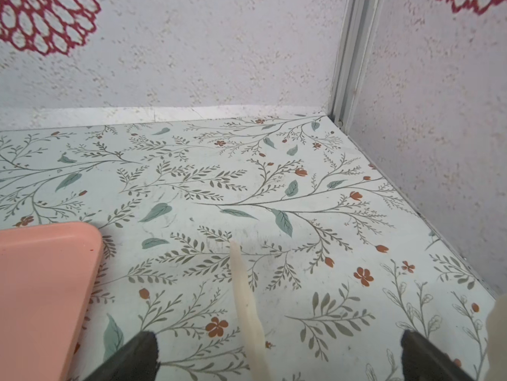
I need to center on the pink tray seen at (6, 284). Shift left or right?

Left.

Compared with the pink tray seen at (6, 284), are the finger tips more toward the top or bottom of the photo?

Bottom.

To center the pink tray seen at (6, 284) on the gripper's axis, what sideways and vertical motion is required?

Left: 204 mm, down: 50 mm.

